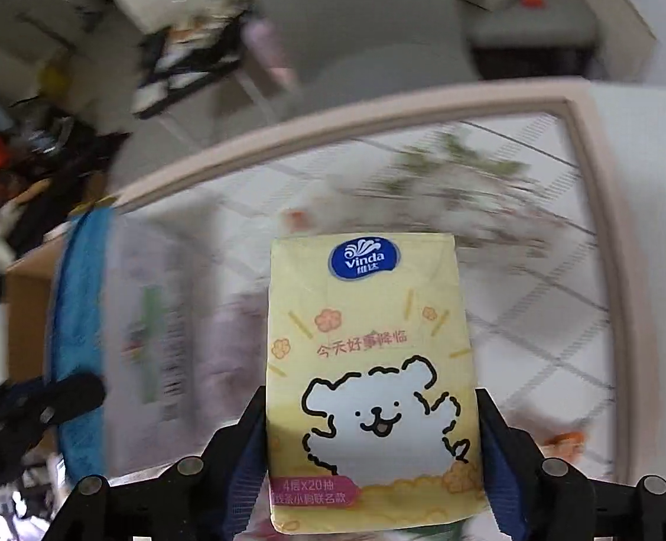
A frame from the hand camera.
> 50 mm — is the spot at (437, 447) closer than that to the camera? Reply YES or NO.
NO
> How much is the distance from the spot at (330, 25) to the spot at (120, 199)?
536 mm
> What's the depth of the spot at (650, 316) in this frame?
214 mm
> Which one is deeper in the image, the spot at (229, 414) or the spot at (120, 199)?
the spot at (120, 199)
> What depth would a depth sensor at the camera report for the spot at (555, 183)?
267 mm
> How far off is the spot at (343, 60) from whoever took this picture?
737 mm
